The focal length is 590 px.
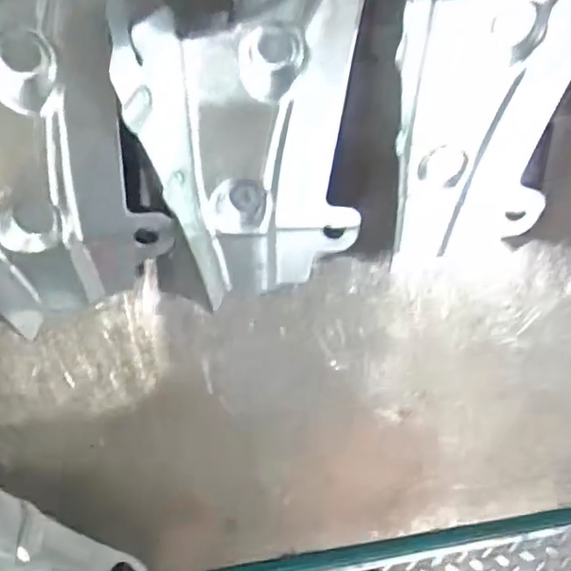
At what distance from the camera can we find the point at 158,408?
477 millimetres

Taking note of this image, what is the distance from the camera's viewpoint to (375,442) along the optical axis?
501 millimetres

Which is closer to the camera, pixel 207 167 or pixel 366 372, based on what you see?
pixel 207 167

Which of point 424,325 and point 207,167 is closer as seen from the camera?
point 207,167

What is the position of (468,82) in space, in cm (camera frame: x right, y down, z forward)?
(11.6, -12.8, 38.3)

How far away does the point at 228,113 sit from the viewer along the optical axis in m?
0.356

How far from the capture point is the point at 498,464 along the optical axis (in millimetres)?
511

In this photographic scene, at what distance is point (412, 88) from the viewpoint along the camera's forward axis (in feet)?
1.251

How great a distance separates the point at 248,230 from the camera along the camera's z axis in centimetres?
39.1

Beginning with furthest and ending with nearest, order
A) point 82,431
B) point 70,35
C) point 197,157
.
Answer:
point 82,431 > point 197,157 > point 70,35

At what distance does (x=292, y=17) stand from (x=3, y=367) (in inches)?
13.14

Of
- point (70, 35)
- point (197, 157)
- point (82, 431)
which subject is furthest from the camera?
point (82, 431)

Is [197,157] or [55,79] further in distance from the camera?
[197,157]

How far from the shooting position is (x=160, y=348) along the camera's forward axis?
46.4 centimetres

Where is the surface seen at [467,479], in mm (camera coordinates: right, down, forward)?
(159, 170, 509)

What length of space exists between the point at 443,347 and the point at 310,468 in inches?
6.12

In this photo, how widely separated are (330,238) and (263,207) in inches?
2.18

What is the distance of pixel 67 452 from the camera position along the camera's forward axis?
18.32 inches

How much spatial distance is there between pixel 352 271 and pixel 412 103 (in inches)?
5.89

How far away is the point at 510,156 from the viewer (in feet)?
1.329

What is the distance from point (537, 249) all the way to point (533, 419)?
0.147 meters

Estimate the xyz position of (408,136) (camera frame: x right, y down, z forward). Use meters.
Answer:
(0.078, -0.095, 0.383)

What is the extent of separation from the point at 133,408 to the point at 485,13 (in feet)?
1.226
